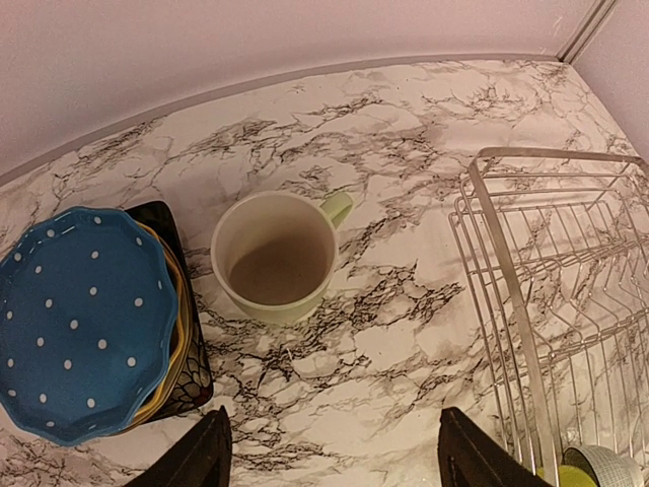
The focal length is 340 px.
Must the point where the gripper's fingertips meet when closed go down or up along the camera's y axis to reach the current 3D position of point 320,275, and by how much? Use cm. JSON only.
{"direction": "up", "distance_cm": 3.5}

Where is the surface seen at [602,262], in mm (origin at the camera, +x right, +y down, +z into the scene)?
(370, 16, 365)

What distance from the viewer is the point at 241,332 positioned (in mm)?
289

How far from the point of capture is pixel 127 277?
0.24 meters

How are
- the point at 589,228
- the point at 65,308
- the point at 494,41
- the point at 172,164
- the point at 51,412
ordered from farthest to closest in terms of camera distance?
the point at 494,41 > the point at 589,228 > the point at 172,164 > the point at 65,308 > the point at 51,412

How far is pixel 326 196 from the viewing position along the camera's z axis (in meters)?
0.35

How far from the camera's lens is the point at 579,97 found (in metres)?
0.50

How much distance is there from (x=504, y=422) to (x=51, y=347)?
41.5 cm

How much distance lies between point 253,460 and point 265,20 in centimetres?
46.2

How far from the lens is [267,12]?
333 mm

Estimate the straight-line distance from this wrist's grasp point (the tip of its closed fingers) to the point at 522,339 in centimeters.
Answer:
17.3

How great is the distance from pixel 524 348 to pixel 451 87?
389mm

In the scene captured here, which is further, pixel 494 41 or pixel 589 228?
pixel 494 41

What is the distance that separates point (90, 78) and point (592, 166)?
0.72 metres

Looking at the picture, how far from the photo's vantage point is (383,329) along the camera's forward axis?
304mm

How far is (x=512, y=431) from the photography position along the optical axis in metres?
0.28

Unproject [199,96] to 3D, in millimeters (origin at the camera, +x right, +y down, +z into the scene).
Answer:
(-167, -195, 384)

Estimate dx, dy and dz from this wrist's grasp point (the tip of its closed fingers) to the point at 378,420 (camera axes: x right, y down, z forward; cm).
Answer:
(4.1, 9.5, 18.0)

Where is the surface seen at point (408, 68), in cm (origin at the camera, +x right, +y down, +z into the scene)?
(11.3, -26.6, 44.4)

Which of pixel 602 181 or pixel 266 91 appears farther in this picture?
pixel 602 181

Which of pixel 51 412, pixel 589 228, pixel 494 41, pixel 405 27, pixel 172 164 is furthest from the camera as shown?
pixel 494 41

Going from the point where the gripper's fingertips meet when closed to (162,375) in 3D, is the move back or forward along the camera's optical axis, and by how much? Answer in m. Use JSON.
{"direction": "forward", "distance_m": 0.111}

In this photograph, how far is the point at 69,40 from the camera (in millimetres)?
243

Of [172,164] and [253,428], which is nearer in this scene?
[253,428]

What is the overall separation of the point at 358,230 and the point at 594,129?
0.52m

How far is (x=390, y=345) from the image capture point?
0.30 m

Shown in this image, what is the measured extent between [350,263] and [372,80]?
0.866 ft
